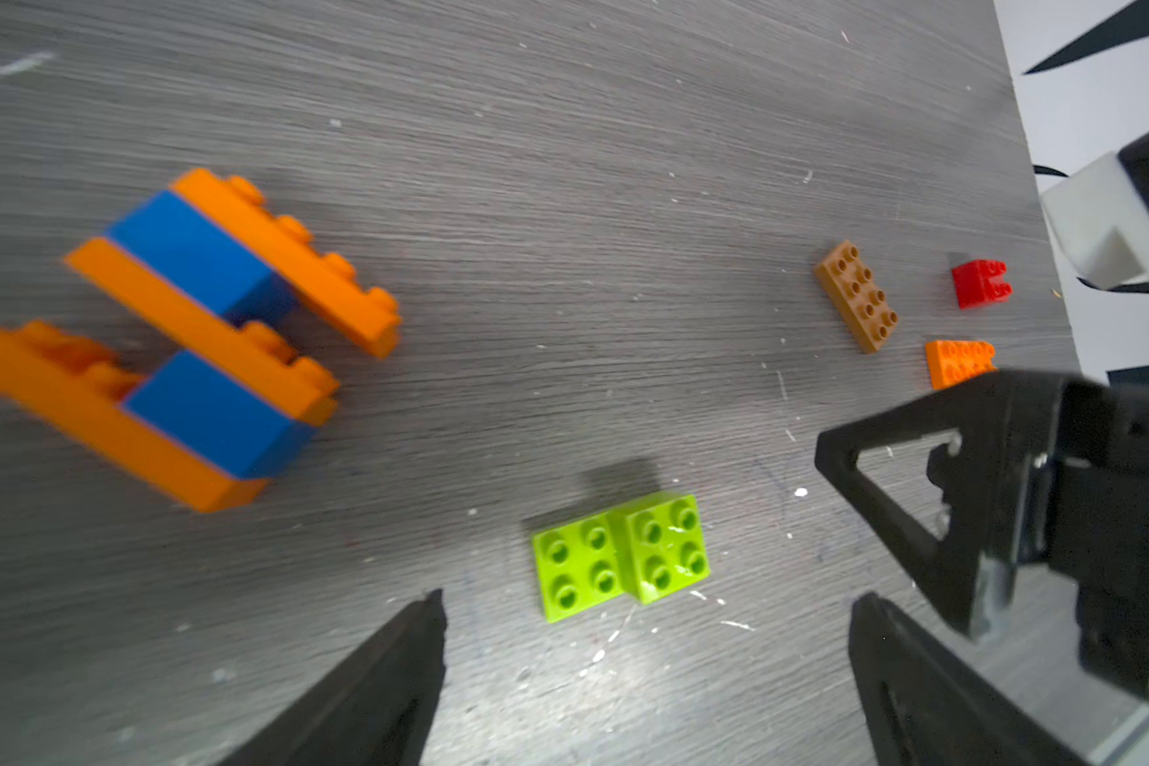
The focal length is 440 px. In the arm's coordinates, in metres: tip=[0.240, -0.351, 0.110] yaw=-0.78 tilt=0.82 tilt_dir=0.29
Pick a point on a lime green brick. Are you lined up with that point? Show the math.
Lime green brick: at (619, 555)
Spot straight below the gripper: (537, 568)
Error right in the image ≈ 0.031 m
Error up in the image ≈ 0.004 m
Image right, in the arm's axes = (cos(yaw), sin(yaw)) = (cos(-0.78), sin(-0.78)) = (0.711, -0.703)
Image up, in the arm's axes = (-sin(yaw), cos(yaw)) = (0.703, 0.711)
Move = error right · image right + error up · image up = 0.031 · (0.711, -0.703) + 0.004 · (0.703, 0.711) = (0.025, -0.019) m
Goal = tip + move = (0.240, -0.351) + (0.025, -0.019) = (0.265, -0.370) m
Distance to move = √(0.025² + (-0.019)²) = 0.031 m
Lined up (within 0.02 m)? 0.031 ≥ 0.02, so no
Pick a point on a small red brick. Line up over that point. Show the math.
Small red brick: at (981, 284)
Spot straight below the gripper: (537, 568)
Error right in the image ≈ 0.326 m
Error up in the image ≈ 0.169 m
Image right, in the arm's axes = (cos(yaw), sin(yaw)) = (cos(-0.78), sin(-0.78)) = (0.711, -0.703)
Image up, in the arm's axes = (-sin(yaw), cos(yaw)) = (0.703, 0.711)
Move = error right · image right + error up · image up = 0.326 · (0.711, -0.703) + 0.169 · (0.703, 0.711) = (0.351, -0.109) m
Goal = tip + move = (0.240, -0.351) + (0.351, -0.109) = (0.591, -0.460) m
Distance to move = √(0.351² + (-0.109)²) = 0.368 m
Lined up before the move (within 0.02 m)? 0.368 ≥ 0.02, so no
